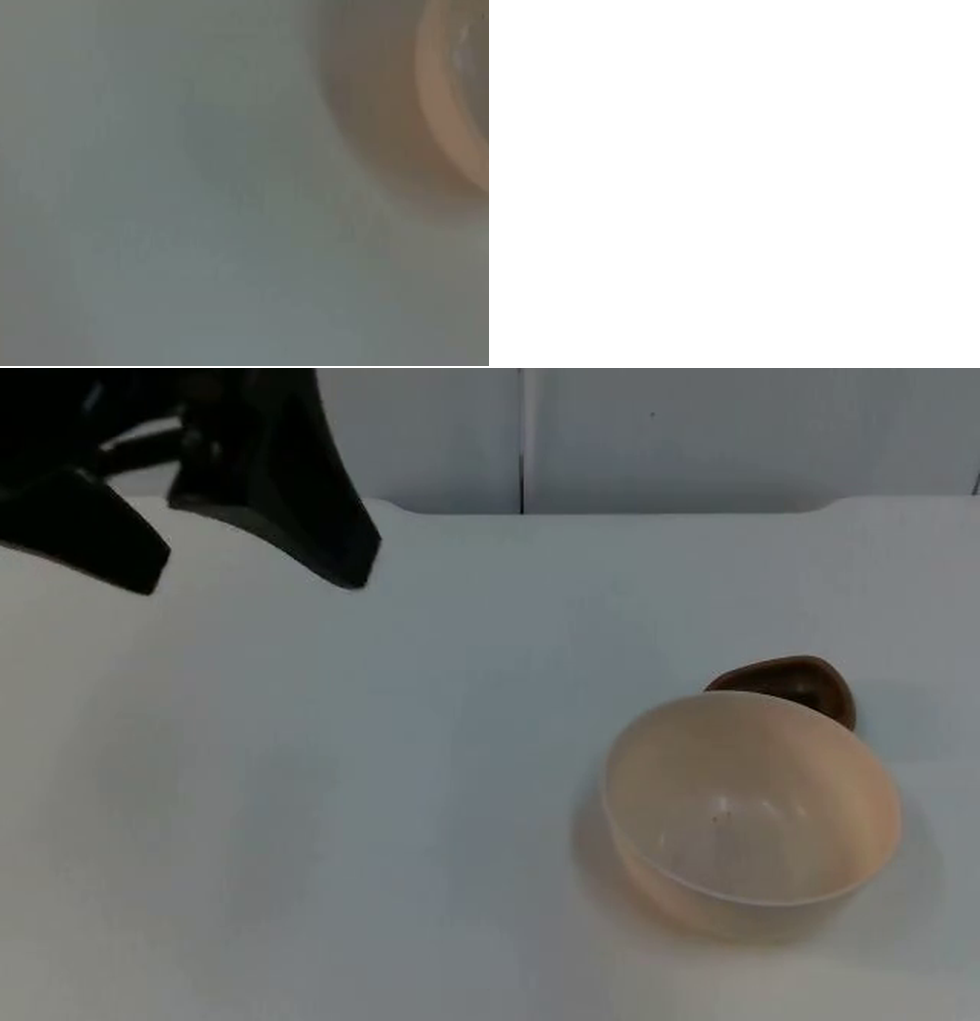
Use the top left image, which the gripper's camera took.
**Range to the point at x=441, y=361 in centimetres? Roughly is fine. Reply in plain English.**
I'd estimate 37 centimetres.

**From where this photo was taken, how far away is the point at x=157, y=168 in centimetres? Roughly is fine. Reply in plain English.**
I'd estimate 35 centimetres.

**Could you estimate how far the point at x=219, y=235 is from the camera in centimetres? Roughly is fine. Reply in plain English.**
The camera is 35 centimetres from the point at x=219, y=235.

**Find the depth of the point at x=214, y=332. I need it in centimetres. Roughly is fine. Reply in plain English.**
Roughly 34 centimetres.

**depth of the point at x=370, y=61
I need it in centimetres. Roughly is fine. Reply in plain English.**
I'd say 39 centimetres.

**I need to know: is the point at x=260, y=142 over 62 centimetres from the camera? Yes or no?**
no

